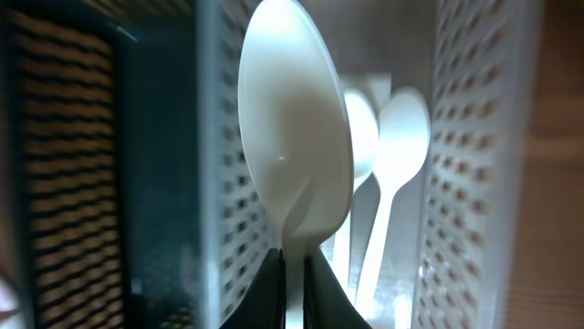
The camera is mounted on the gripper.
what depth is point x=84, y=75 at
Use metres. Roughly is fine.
~0.20 metres.

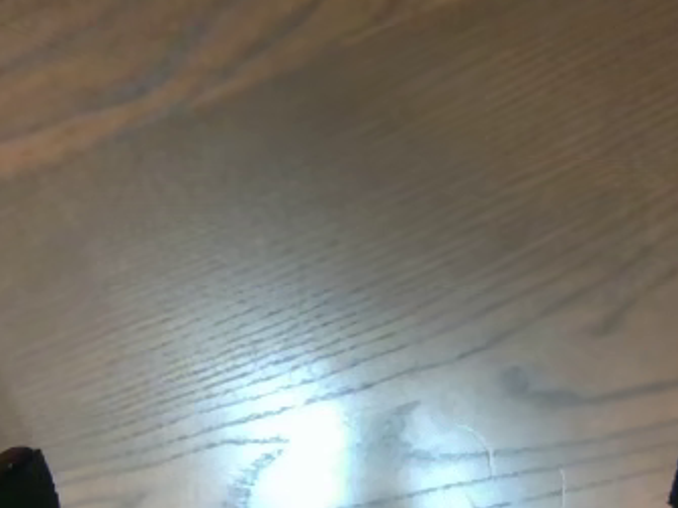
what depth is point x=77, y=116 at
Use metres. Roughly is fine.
~0.31 metres.

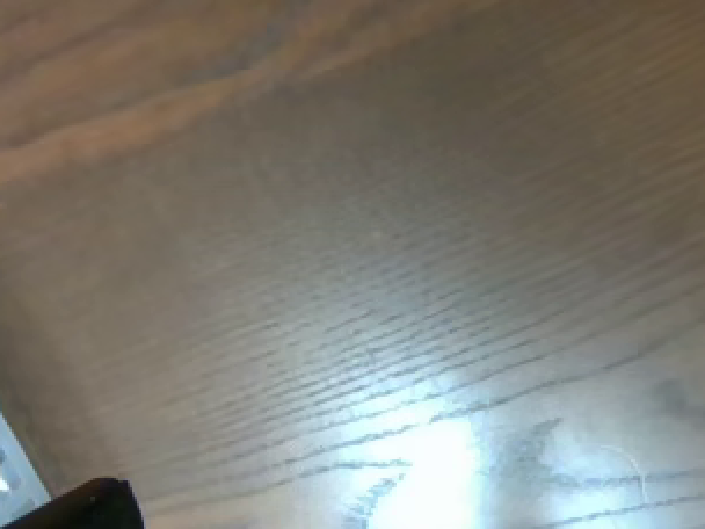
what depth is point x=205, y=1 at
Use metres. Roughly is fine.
~0.31 metres.

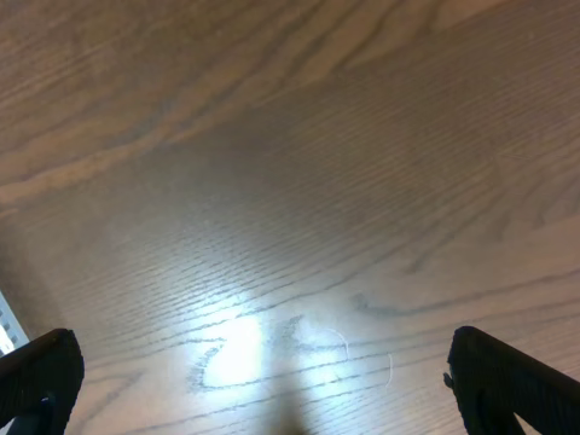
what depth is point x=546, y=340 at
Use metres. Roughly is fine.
~0.37 metres.

